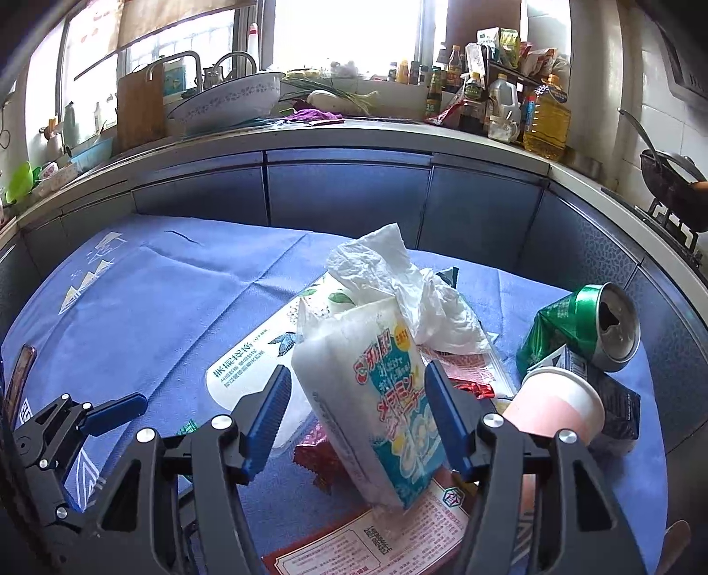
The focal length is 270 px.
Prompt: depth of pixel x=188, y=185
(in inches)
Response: 19.9 in.

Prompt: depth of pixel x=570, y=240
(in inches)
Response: 21.5 in.

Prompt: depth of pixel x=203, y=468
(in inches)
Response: 2.1 in.

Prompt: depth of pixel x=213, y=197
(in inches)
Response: 21.2 in.

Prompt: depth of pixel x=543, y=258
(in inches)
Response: 26.1 in.

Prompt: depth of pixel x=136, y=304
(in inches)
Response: 9.8 in.

